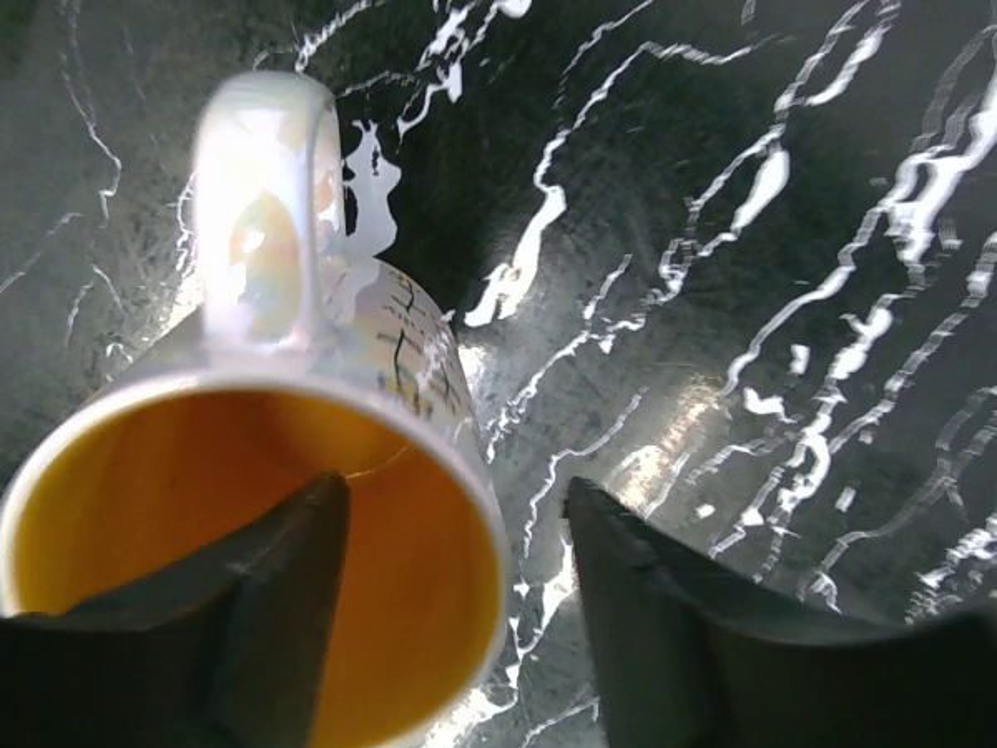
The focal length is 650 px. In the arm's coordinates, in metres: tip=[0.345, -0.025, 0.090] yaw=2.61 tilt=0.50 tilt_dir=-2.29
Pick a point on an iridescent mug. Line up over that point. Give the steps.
Iridescent mug: at (316, 364)
Spot straight below the gripper: (459, 489)
Gap right in the picture ≈ -0.026 m
Gap up in the picture ≈ 0.040 m
Picture right, in the arm's axes = (cos(yaw), sin(yaw)) = (cos(2.61), sin(2.61)) = (-0.862, 0.507)
Picture up, in the arm's axes = (-sin(yaw), cos(yaw)) = (-0.507, -0.862)
Move = gap right × picture right + gap up × picture up = -0.026 × (-0.862, 0.507) + 0.040 × (-0.507, -0.862) = (0.002, -0.048) m
Goal = tip + move = (0.345, -0.025) + (0.002, -0.048) = (0.347, -0.073) m
Length of the move = √(0.002² + (-0.048)²) = 0.048 m
Already lined up (within 0.02 m)? 0.048 ≥ 0.02, so no
